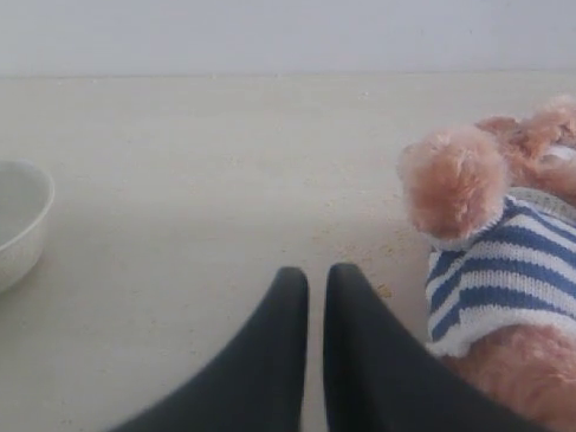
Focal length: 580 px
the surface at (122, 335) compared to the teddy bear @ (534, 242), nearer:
teddy bear @ (534, 242)
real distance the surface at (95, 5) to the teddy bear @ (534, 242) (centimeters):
56.7
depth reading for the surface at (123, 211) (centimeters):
48.0
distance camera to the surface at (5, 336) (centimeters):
37.9
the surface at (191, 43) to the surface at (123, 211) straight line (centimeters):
27.4
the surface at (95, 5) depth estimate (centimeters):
65.3
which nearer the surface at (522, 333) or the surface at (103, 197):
surface at (522, 333)
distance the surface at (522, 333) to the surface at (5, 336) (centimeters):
30.6
